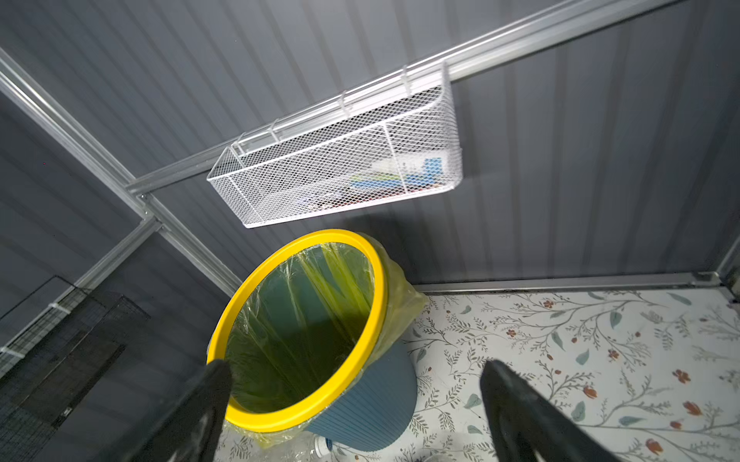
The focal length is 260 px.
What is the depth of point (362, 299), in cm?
51.4
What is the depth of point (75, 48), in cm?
47.2
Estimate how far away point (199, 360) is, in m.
0.817
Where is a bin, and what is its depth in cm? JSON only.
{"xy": [317, 316], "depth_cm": 52.9}
